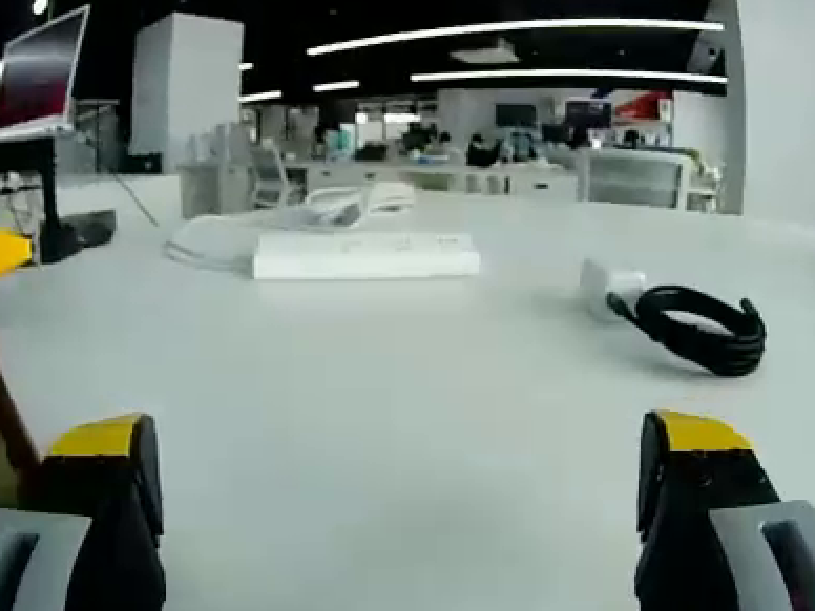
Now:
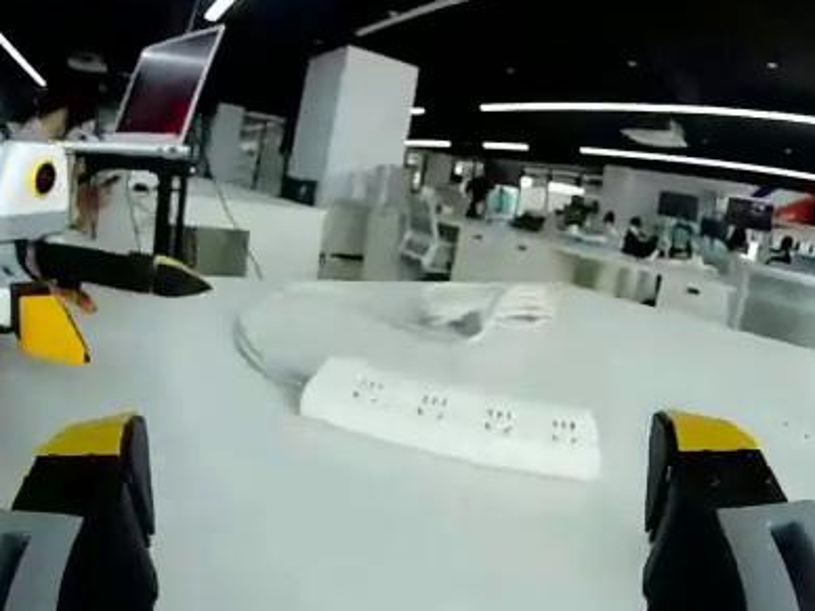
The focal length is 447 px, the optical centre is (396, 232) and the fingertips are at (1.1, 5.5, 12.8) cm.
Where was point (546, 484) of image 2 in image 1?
[447, 283]
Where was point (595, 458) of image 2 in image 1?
[476, 259]
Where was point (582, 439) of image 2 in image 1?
[464, 248]
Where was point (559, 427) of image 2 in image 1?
[444, 242]
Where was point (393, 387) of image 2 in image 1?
[319, 241]
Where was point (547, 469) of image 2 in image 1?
[444, 271]
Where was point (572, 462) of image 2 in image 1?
[460, 264]
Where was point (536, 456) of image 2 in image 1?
[434, 264]
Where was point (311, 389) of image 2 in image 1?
[259, 259]
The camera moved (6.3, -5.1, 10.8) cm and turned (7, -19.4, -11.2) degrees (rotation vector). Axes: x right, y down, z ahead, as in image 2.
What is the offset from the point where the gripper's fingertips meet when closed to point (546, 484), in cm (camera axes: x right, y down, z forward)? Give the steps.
In image 1: (447, 283)
Lens distortion: too large to triangulate
Depth ≈ 24.7 cm
Right of the camera ≈ 9.8 cm
Down from the camera ≈ 16.5 cm
From the fingertips = (right, down, depth) − fingertips = (9.8, 16.5, 24.7) − (1.1, 5.5, 12.8) = (8.7, 11.0, 11.9) cm
Would closing now pinch that exact spot? no
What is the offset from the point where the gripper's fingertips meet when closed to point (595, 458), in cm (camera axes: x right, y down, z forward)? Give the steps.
In image 1: (476, 259)
Lens distortion: too large to triangulate
Depth ≈ 24.4 cm
Right of the camera ≈ 13.0 cm
Down from the camera ≈ 14.9 cm
From the fingertips = (right, down, depth) − fingertips = (13.0, 14.9, 24.4) − (1.1, 5.5, 12.8) = (11.9, 9.4, 11.6) cm
Would closing now pinch that exact spot? no
